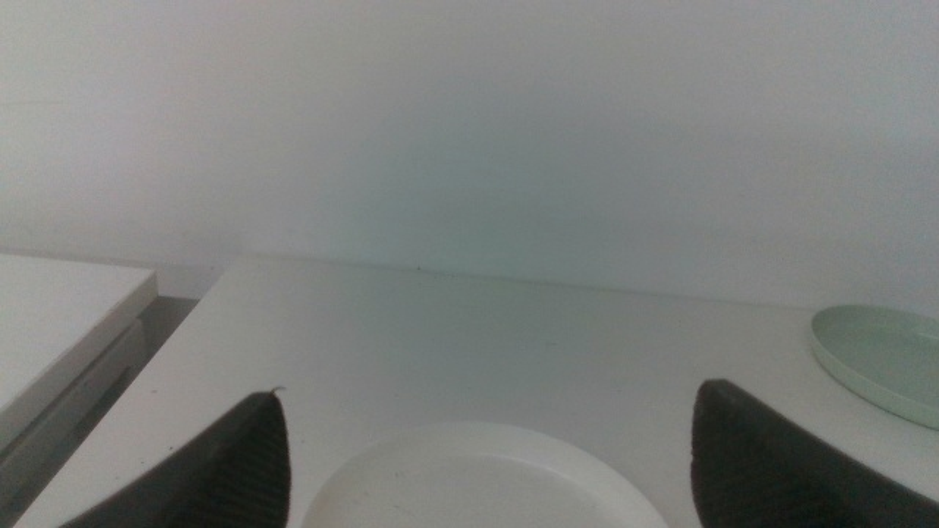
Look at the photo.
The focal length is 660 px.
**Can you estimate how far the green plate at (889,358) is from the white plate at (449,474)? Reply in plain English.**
Best guess: 0.438 meters.

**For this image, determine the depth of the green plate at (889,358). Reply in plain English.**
The camera is 0.596 meters from the green plate at (889,358).

